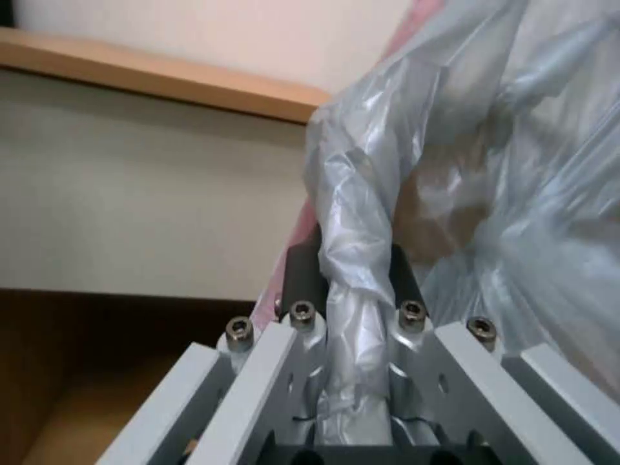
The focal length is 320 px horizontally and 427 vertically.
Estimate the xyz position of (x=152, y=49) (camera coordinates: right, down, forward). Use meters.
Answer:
(-0.266, -0.232, 0.534)

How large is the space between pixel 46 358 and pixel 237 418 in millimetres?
504

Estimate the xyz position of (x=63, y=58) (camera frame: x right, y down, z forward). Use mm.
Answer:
(-175, -93, 224)

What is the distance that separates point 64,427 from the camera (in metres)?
0.435

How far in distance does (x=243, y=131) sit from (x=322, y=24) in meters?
0.373

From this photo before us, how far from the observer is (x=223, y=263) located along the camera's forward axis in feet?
1.007

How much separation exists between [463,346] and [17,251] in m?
0.349

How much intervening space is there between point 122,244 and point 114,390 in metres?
0.304

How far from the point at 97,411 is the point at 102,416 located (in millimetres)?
10

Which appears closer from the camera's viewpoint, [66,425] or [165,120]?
[165,120]

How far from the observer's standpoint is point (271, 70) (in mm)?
576

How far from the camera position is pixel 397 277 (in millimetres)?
115

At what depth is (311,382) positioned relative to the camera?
0.314 feet

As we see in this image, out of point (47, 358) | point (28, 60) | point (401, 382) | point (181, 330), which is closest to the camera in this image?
point (401, 382)

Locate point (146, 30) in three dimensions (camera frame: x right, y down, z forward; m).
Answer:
(-0.273, -0.252, 0.525)

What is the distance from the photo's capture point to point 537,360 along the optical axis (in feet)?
0.255

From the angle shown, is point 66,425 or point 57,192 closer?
point 57,192

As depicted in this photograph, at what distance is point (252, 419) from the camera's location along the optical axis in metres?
0.065

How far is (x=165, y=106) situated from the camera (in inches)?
10.11

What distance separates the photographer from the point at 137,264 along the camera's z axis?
0.957 ft

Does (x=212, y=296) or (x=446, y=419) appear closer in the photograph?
(x=446, y=419)

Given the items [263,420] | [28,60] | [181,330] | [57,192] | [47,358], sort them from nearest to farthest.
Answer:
[263,420] → [28,60] → [57,192] → [47,358] → [181,330]

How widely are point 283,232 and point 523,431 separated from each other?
260mm
